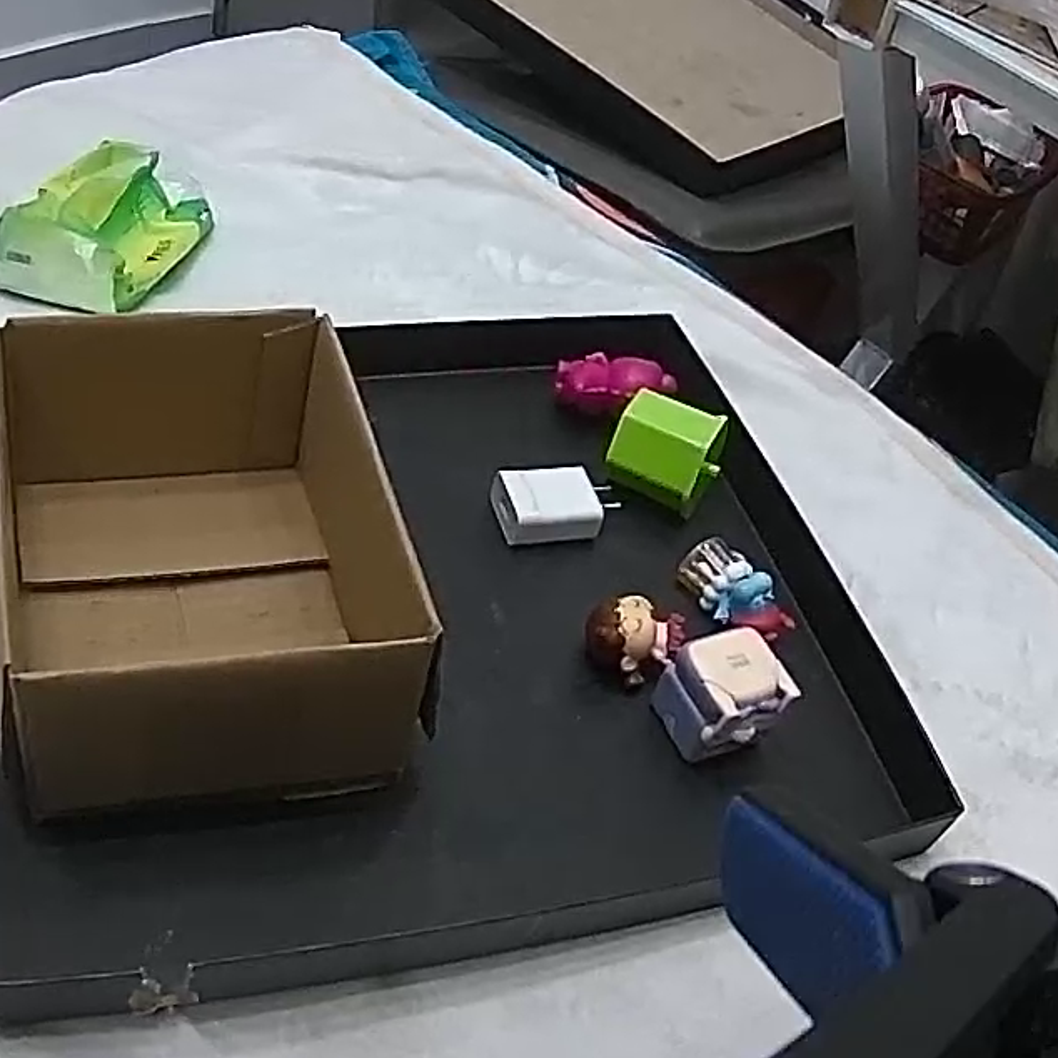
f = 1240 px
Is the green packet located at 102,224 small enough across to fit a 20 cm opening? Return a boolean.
true

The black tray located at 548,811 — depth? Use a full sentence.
Along the camera's viewing axis, the black tray located at 548,811 is 48.0 cm out.

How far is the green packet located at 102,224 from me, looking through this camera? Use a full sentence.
Seen from the camera, the green packet located at 102,224 lies at a depth of 72.1 cm.

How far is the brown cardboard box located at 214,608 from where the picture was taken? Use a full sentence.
The brown cardboard box located at 214,608 is at a depth of 52.7 cm.

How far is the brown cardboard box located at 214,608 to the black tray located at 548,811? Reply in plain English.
Straight-line distance, the brown cardboard box located at 214,608 to the black tray located at 548,811: 16.5 cm.

